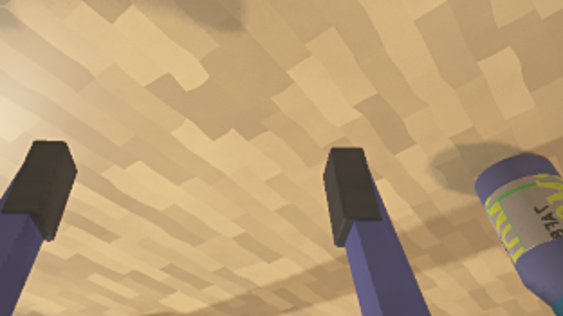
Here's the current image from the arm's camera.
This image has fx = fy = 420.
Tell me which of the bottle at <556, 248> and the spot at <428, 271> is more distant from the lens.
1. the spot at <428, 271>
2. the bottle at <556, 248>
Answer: 1
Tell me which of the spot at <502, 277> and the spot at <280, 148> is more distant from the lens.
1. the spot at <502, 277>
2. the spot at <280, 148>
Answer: 1
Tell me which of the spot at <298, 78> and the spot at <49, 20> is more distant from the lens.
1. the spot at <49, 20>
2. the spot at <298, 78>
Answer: 2
